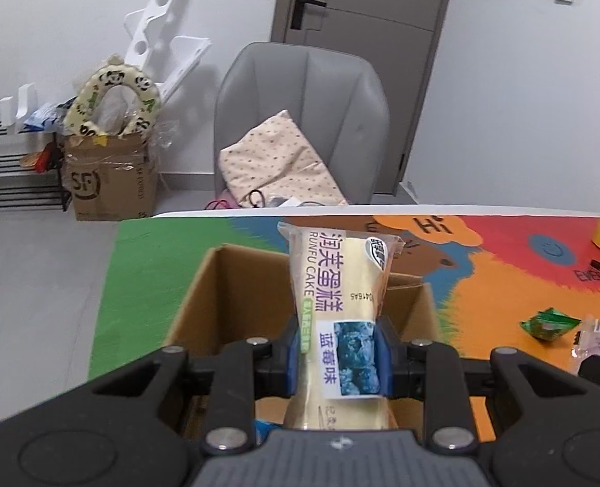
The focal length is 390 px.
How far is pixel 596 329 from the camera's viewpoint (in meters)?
0.163

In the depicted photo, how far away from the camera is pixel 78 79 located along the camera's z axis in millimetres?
1361

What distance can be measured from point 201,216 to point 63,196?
1592 millimetres

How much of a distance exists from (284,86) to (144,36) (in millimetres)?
861

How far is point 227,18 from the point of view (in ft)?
5.106

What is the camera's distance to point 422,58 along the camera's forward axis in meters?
1.833

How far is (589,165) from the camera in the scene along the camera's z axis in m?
0.967

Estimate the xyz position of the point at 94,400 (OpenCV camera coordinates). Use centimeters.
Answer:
(-4.3, 3.2, 6.8)

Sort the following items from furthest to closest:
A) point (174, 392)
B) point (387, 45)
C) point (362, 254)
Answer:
point (387, 45) → point (362, 254) → point (174, 392)

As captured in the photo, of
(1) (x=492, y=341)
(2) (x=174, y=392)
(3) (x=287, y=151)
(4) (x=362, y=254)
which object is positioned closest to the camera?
(2) (x=174, y=392)

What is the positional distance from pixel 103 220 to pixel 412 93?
1.715 metres

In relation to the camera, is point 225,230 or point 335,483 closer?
point 335,483

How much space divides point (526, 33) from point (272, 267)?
151.1 cm

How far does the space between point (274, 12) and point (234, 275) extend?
1.700 metres

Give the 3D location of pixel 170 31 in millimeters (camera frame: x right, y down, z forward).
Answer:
(-615, -957, 1518)

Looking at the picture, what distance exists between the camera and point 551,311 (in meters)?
0.348

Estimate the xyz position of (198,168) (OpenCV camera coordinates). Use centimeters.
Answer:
(-52.9, -38.5, 194.3)

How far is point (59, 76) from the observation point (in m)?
1.490

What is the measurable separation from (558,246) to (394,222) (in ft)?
1.008

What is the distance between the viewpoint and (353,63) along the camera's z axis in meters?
1.011

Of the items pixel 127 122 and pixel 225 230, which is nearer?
pixel 225 230

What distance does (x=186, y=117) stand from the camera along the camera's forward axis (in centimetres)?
178.2

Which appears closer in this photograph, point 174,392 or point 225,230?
point 174,392
